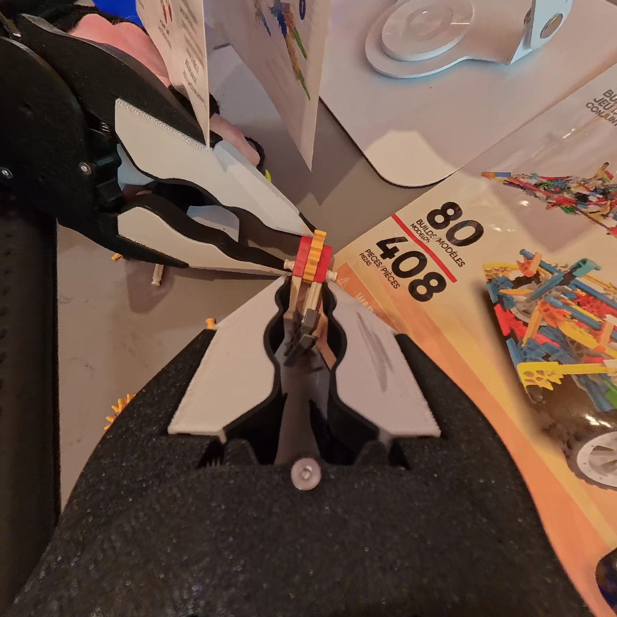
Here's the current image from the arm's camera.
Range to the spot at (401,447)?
The depth is 6.1 cm.

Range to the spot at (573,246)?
The depth is 13.0 cm.

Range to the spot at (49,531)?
The depth is 17.2 cm.

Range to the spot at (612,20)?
The depth is 15.7 cm.

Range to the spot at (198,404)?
The depth is 6.9 cm.

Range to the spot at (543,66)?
The depth is 16.2 cm.

